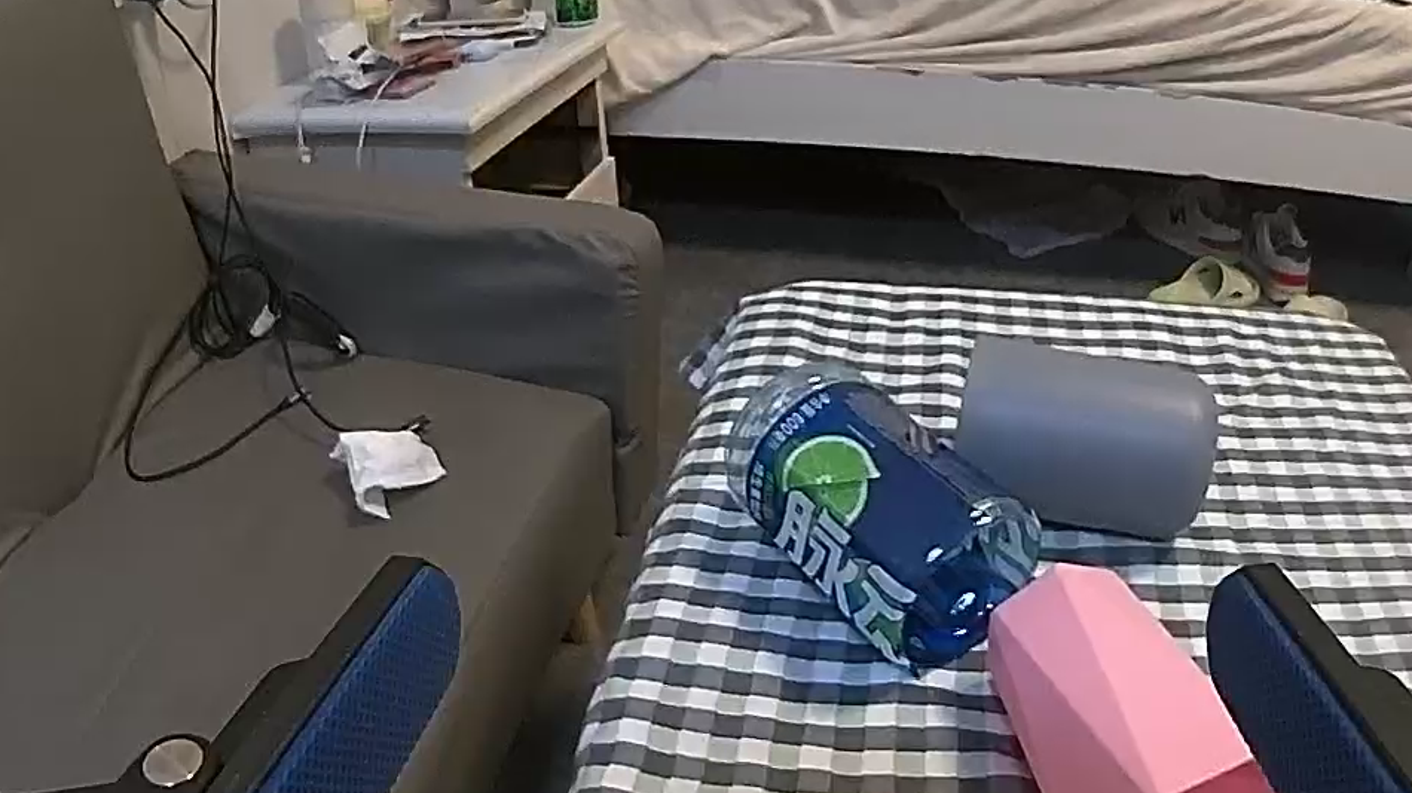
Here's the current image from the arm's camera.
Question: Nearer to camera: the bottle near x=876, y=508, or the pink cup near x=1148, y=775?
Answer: The pink cup is nearer.

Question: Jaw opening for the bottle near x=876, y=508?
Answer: Close to 6.5 cm.

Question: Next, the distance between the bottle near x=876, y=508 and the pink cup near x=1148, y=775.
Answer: Close to 12.4 cm.

